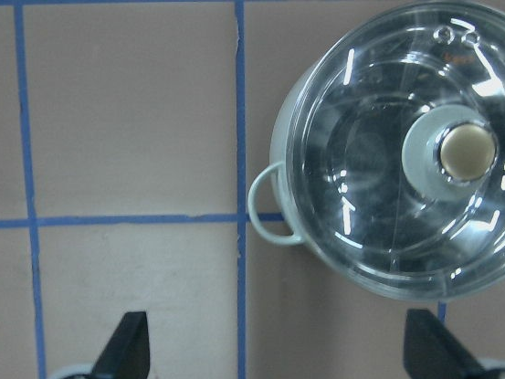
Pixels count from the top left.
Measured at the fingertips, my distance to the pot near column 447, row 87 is 13.0 in.
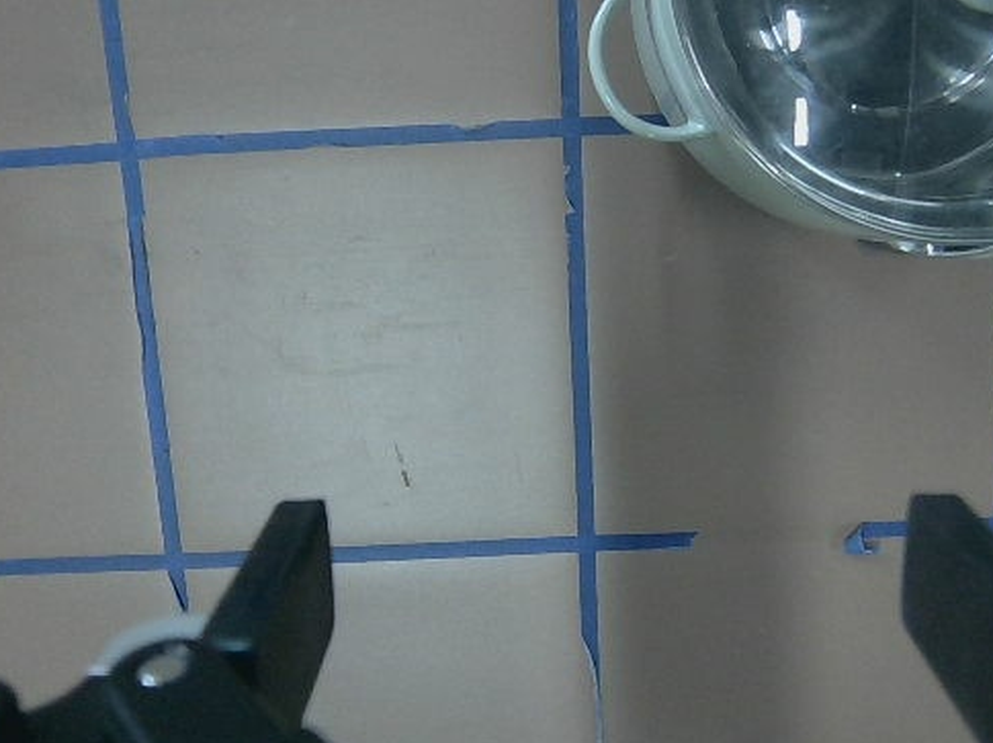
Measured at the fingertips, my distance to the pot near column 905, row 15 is 15.0 in.
